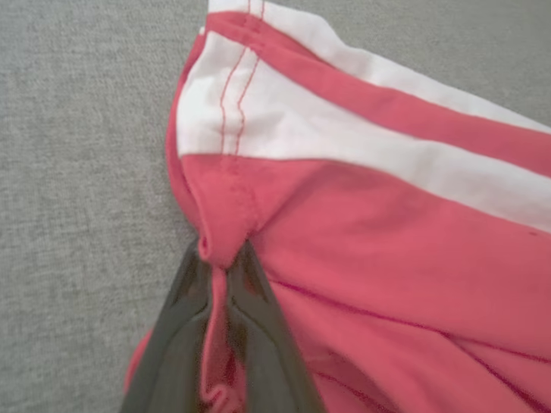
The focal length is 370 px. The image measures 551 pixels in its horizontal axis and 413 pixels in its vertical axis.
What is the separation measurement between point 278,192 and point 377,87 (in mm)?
57

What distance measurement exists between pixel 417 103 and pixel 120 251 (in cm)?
10.5

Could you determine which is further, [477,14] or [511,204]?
[477,14]

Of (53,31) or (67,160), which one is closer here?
(67,160)

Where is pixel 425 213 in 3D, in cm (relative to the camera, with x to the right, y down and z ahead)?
(4.1, 0.2, 10.9)

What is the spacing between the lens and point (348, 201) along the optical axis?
104 mm

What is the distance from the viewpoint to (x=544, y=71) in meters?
0.22

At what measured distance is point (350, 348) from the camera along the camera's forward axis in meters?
0.09

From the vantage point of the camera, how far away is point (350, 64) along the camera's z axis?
13.5cm

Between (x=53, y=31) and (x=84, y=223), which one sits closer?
(x=84, y=223)

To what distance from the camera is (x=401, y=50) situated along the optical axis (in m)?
0.18

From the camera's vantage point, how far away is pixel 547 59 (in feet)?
0.74

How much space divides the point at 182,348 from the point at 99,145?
2.65 inches

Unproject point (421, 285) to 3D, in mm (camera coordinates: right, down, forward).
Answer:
(37, 20, 101)

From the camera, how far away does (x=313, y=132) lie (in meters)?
0.11

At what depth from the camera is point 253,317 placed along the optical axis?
74mm

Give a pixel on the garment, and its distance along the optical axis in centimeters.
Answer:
(455,268), 10.5 centimeters

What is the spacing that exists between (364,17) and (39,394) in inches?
7.70
